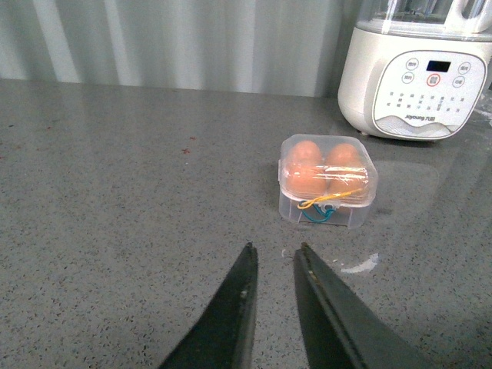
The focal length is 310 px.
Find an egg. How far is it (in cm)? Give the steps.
Pixel: (304, 180)
Endpoints: (286, 180), (326, 182)
Span in pixels = √((326 - 286)² + (182 - 180)²) = 40 px
Physical span ≈ 4.0 cm
Depth = focal length · physical span / span in pixels = 310 · 4.0 / 40 = 31.0 cm
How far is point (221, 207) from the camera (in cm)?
34.8
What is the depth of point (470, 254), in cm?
30.4
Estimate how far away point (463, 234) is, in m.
0.33
